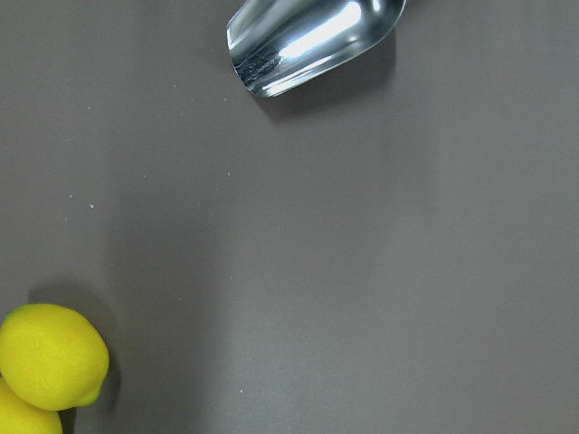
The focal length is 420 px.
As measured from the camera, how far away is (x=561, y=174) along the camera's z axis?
0.340 m

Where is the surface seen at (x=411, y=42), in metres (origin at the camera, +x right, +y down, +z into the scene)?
(0.099, -0.143, 0.345)

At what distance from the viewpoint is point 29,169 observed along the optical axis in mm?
352

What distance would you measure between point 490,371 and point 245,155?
0.267 metres

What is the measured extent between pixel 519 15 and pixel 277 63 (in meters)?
0.205

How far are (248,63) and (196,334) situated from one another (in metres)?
0.225

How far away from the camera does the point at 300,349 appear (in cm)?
34.4

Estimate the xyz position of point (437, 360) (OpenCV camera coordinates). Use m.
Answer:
(0.120, 0.118, 0.341)

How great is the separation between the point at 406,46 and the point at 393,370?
0.266 m

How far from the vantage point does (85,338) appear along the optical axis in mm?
307

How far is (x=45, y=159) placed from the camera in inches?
13.83

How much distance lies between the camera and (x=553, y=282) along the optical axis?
0.340 m

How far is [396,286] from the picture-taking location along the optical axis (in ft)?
1.124

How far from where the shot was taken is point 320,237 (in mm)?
345

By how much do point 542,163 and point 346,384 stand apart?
242 mm

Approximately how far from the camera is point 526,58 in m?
0.342

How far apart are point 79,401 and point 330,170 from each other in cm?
25.7

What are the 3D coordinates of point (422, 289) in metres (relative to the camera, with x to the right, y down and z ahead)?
(0.107, 0.061, 0.342)
